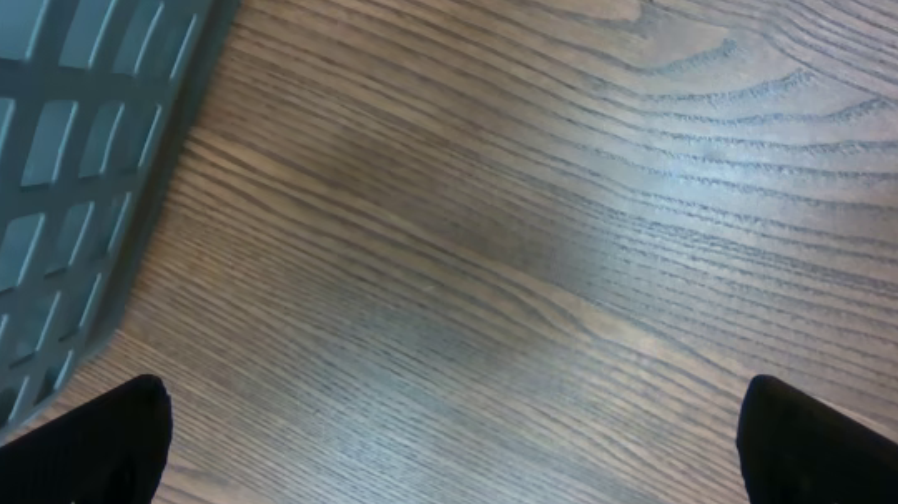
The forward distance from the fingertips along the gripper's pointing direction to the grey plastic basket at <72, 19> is 8.2 centimetres.
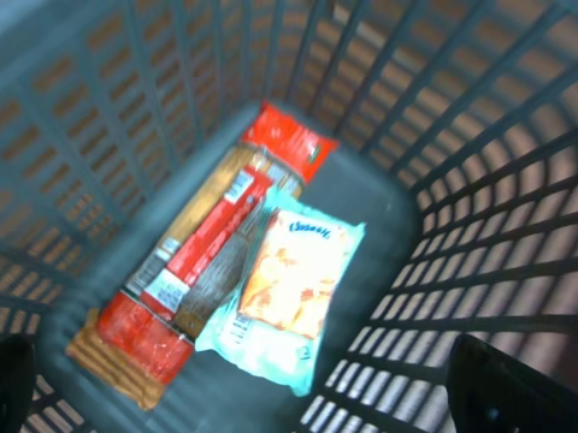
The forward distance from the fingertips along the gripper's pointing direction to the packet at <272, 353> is 11.9 centimetres.
